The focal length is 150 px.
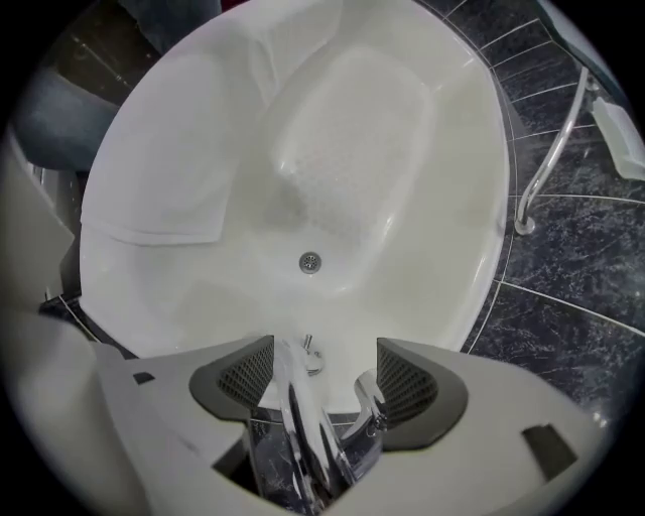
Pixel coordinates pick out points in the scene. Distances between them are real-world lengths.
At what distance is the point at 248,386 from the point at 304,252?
383 millimetres

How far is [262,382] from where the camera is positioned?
90 millimetres

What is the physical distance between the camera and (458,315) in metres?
0.246

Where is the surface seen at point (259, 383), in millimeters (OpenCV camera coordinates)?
(-46, 86, 86)

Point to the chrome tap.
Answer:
[294, 433]

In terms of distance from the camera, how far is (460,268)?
242mm

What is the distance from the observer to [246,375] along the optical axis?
0.072 meters

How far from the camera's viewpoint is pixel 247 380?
73 mm

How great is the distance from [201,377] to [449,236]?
385 millimetres

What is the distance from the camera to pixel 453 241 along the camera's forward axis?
0.818 feet

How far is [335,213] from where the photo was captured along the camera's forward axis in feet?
1.352

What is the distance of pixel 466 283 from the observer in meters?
0.242

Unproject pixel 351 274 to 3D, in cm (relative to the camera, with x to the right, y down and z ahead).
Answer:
(7.7, 3.7, 44.4)

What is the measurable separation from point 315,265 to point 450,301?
13.65 inches
